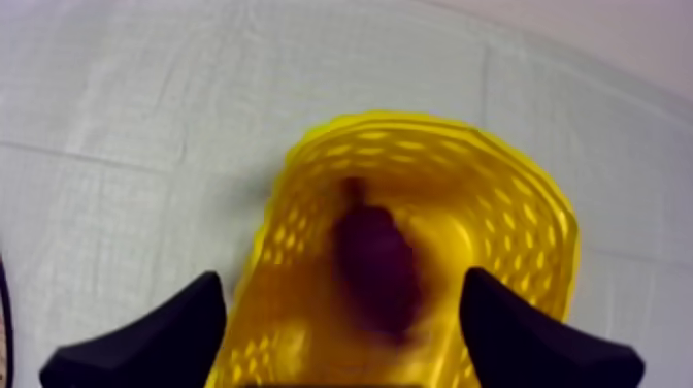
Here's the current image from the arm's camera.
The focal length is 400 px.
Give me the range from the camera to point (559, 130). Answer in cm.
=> 33
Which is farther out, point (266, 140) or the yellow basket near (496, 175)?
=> point (266, 140)
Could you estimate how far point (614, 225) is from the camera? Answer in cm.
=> 32
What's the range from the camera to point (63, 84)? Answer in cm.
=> 28
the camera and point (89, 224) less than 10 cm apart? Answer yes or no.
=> No.
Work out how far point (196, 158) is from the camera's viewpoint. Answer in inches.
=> 11
